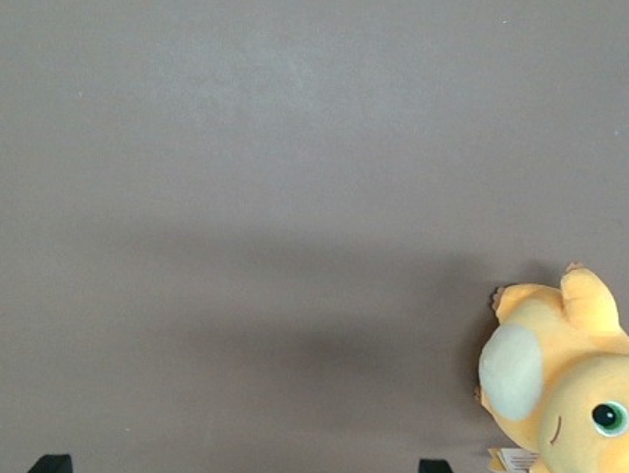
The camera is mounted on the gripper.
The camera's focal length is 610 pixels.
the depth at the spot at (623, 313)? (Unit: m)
0.618 meters.
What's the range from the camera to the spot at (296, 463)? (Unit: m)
0.615 meters.
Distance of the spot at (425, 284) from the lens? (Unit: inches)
23.0 inches.
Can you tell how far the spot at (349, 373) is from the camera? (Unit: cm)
59.9 centimeters.
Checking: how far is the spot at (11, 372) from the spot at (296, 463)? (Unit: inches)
11.8 inches.
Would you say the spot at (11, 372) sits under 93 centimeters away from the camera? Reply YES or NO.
YES.
